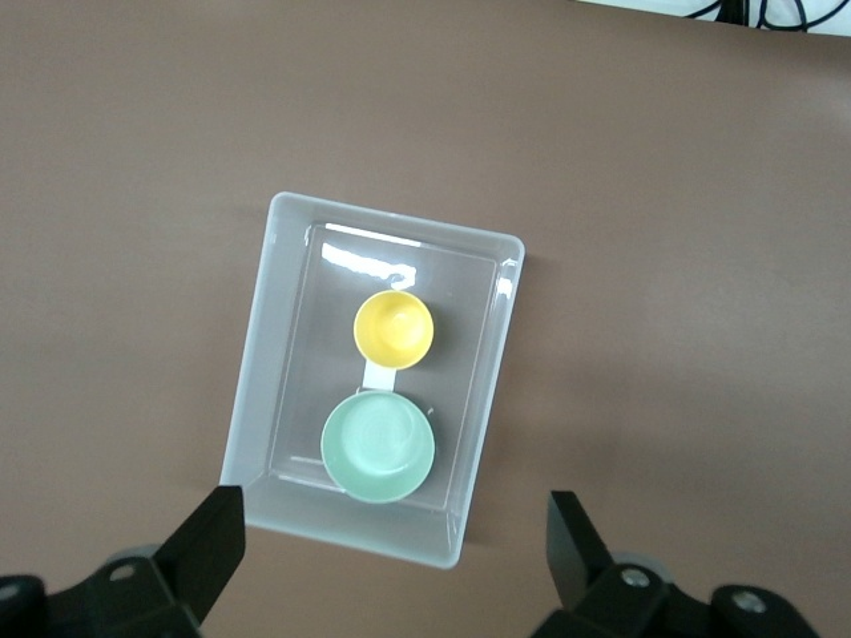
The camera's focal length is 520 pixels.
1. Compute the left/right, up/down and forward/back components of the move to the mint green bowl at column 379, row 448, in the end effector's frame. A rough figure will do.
Shift 5 centimeters left, 12 centimeters down and 42 centimeters forward.
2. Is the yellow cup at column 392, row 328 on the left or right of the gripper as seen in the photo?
Left, I think.
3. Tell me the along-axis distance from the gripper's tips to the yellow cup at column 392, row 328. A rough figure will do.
Something like 38 centimeters.
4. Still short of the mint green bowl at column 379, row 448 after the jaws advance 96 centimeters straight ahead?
Nope.
